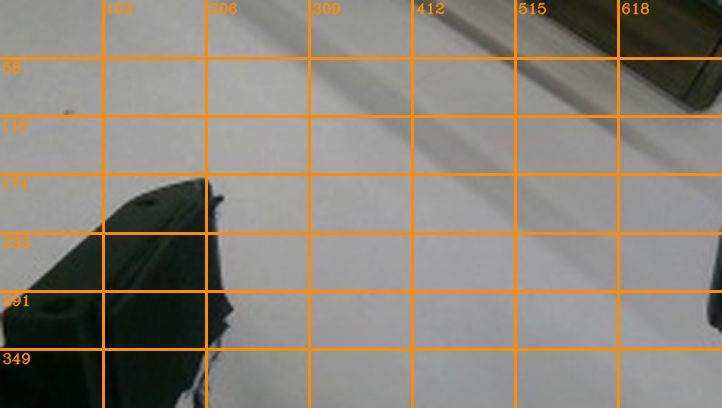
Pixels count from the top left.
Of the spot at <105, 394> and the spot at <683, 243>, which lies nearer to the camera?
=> The spot at <105, 394>.
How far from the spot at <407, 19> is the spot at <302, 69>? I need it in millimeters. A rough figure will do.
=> 58 mm.
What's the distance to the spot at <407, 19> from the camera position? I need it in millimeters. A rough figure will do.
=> 260 mm.
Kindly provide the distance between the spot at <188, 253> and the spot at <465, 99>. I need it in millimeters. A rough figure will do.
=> 158 mm.
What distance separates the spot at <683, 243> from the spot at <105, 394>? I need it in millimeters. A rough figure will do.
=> 181 mm.
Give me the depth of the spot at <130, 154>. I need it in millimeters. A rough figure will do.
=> 183 mm.
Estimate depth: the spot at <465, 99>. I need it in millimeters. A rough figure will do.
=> 230 mm.
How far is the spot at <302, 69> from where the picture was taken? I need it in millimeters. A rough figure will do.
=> 225 mm.
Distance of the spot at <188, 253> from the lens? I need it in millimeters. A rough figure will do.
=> 90 mm.
